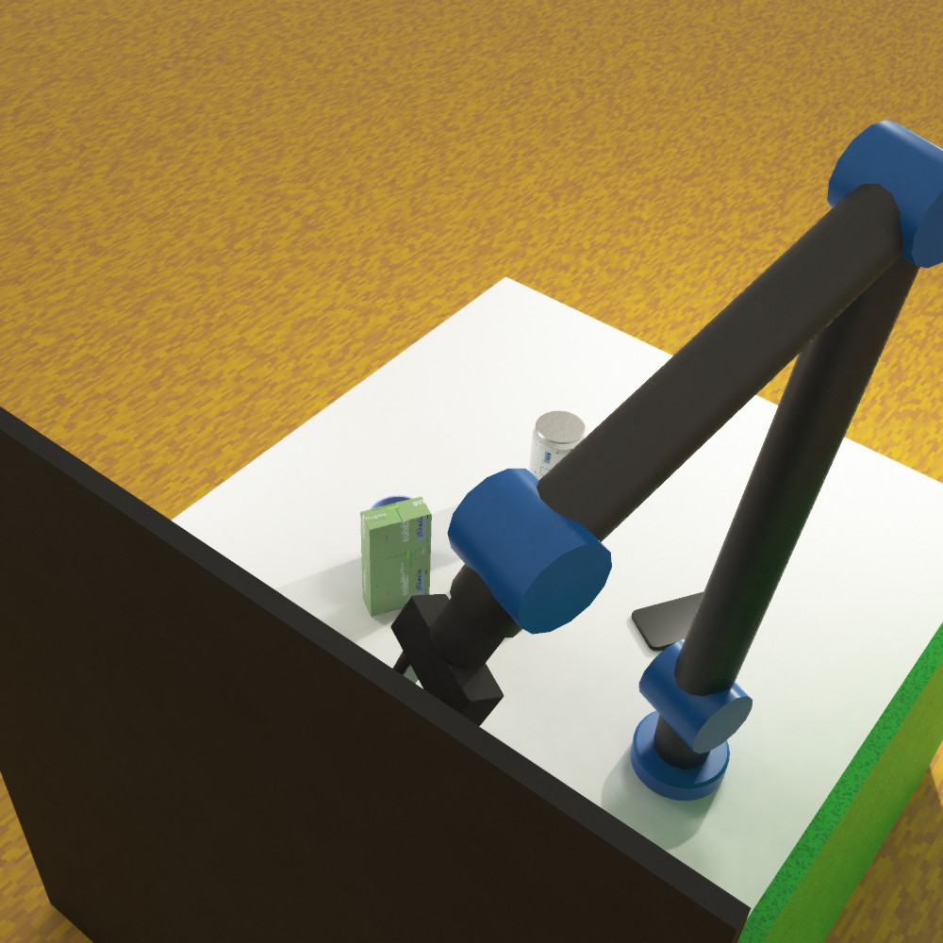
(1) Measure the box seen at (x=395, y=554) to the spot at pixel (x=640, y=763), straight line. Report lengths in metres. Answer in JSON.
Solution: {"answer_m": 0.42}
(2) Give me the depth of the box seen at (x=395, y=554). Report lengths in metres. Answer in JSON.
Solution: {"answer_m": 1.71}
(3) I want to know how far the spot at pixel (x=68, y=345) is from the spot at pixel (x=824, y=173). Report lengths in metres. Answer in JSON.
Solution: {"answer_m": 2.36}
(4) Measure the straight-line distance from the spot at pixel (x=918, y=161) to the spot at pixel (x=29, y=35). Report lengths in metres. Answer in JSON.
Solution: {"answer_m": 4.11}
(5) I need to know which of the spot at pixel (x=824, y=173) and the spot at pixel (x=413, y=580) is farther from the camera. Answer in JSON.
Solution: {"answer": "spot at pixel (x=824, y=173)"}
(6) Find the distance between the spot at pixel (x=640, y=763) and the camera. Report lengths in metres. Answer in JSON.
Solution: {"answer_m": 1.58}
